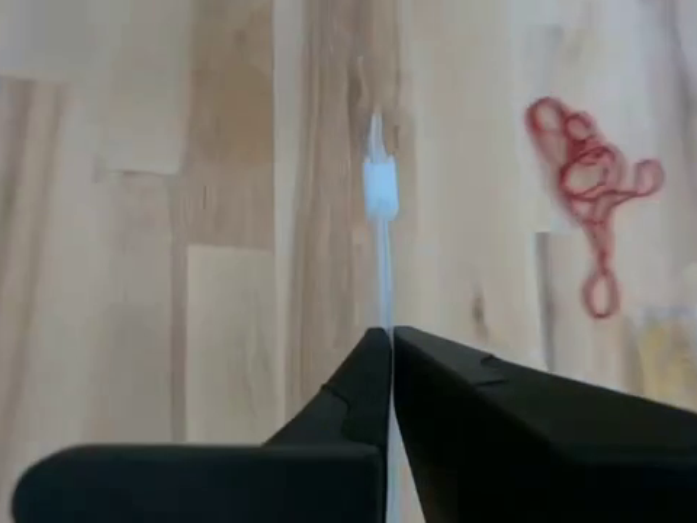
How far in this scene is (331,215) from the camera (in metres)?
0.26

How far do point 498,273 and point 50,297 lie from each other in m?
0.25

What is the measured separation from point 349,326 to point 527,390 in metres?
0.20

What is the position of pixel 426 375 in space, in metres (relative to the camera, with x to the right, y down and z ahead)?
(0.013, 0.019, 0.078)

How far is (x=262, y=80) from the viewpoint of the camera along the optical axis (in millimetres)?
256

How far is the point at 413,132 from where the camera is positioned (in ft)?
0.95

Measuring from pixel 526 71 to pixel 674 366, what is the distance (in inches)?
9.58

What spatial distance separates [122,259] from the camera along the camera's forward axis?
0.711 ft

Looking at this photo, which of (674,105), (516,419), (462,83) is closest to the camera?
(516,419)

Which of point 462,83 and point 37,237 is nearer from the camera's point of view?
point 37,237

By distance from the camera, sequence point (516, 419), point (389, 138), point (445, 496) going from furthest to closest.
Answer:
point (389, 138), point (445, 496), point (516, 419)

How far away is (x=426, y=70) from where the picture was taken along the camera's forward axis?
0.30m

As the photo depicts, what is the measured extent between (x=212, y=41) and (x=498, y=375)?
242 mm

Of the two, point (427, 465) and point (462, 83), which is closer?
point (427, 465)

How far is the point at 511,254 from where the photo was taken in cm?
30.5

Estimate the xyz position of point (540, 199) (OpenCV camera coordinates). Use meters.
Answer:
(0.131, -0.042, 0.321)

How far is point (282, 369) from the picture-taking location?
239 mm

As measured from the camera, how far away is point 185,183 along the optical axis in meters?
0.23

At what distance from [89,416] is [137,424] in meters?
0.02

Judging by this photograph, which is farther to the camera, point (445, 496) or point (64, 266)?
point (64, 266)

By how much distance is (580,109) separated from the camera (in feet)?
1.14

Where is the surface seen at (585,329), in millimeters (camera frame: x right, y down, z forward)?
(162, 46, 321)

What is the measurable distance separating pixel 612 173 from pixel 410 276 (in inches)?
7.61
